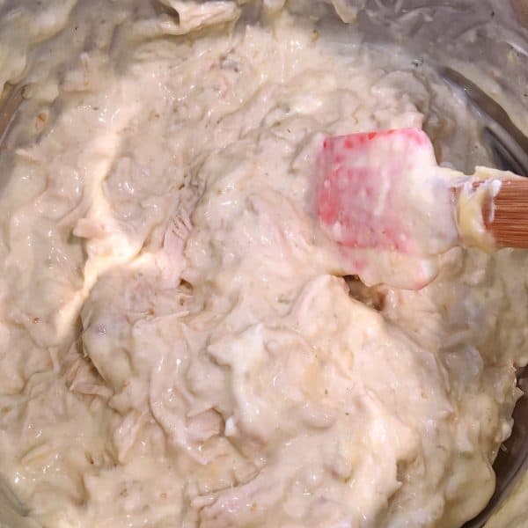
Q: If I'm looking through this camera, how far away is the red silicone spatula?
A: 37.1 cm, roughly.
Q: Has the spot at pixel x=191, y=63 got more than 20 cm of space between it and the camera?
A: yep
Q: I'd like the distance from the camera to the spot at pixel x=372, y=103.
A: It's 44.4 cm away.
Q: Can you estimate how far the spot at pixel x=526, y=234 is from the red silicone spatula at x=403, y=204?
A: Estimated: 5.2 cm.
Q: Is it more than 15 cm from the camera to the spot at pixel x=526, y=234?
A: yep
Q: Estimate how far from the lens the spot at pixel x=484, y=3 is.
A: I'd say 42.8 cm.
